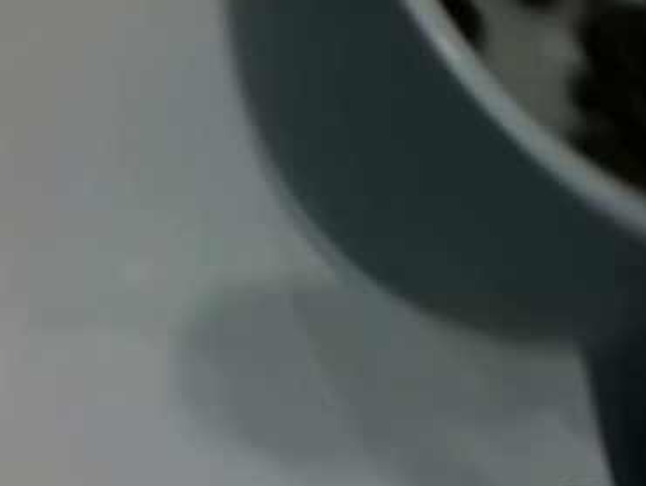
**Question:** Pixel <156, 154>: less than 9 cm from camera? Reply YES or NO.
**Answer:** NO

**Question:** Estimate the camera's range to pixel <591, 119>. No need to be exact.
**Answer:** About 18 cm from the camera.

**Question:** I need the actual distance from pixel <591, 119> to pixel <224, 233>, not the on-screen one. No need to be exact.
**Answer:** They're about 7 cm apart.

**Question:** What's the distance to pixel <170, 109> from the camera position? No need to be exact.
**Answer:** It's about 18 cm away.

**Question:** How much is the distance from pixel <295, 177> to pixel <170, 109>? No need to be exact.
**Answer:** About 2 cm apart.

